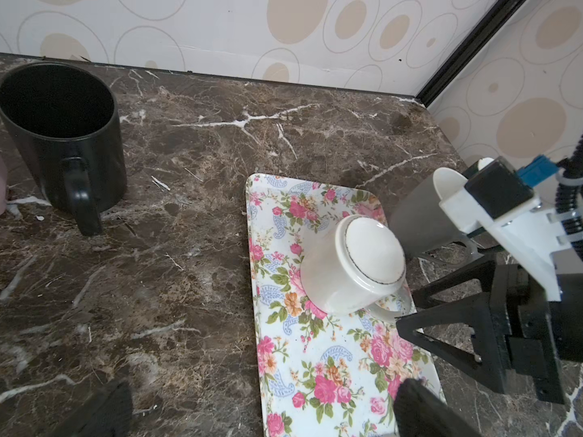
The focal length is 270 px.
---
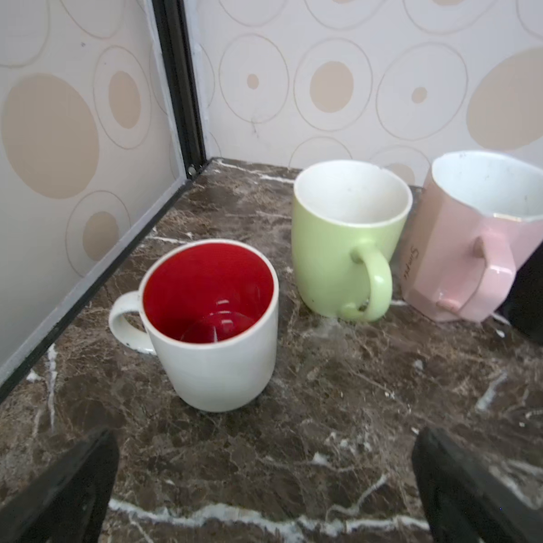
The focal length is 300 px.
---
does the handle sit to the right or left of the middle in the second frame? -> left
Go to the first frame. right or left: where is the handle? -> left
